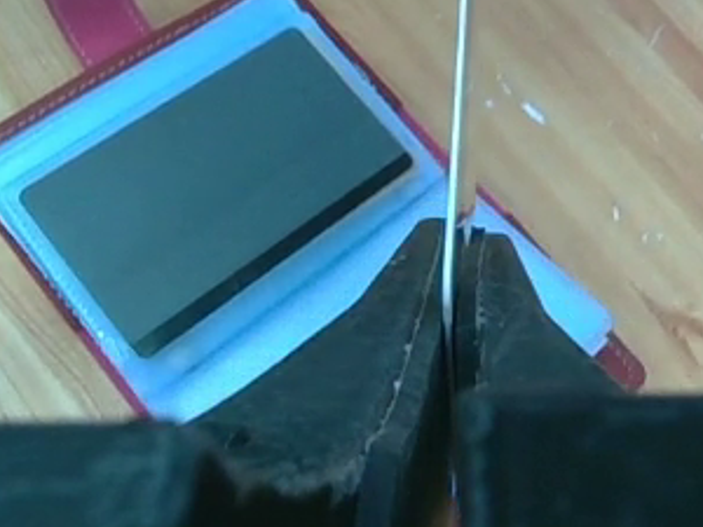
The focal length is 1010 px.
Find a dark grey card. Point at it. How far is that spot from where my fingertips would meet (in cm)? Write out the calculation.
Where the fingertips would meet: pixel (462, 247), depth: about 14.9 cm
Dark grey card: pixel (179, 211), depth: about 25.1 cm
Forward = object depth - fingertip depth = 25.1 - 14.9 = 10.2 cm
Right of the fingertips: about -7.5 cm
Down from the fingertips: about 0.4 cm
Total distance = sqrt(forward^2 + right^2 + down^2) = sqrt(10.2^2 + (-7.5)^2 + 0.4^2) = 12.7 cm
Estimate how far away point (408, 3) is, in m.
0.305
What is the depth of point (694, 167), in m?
0.301
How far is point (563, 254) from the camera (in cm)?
28.0
